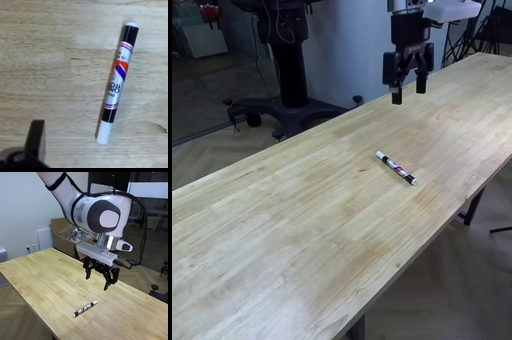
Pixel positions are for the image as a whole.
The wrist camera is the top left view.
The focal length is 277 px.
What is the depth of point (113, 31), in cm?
32.4
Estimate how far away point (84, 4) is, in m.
0.317
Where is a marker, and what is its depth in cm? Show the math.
Location: (118, 77)
Edges: (99, 143), (132, 22)
Apparent size = √((132 - 99)² + (143 - 22)²) = 125 px
Real size ≈ 14.6 cm
Distance from the camera = focal length · real size / apparent size = 277 · 14.6 / 125 = 32.4 cm
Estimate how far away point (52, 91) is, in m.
0.333
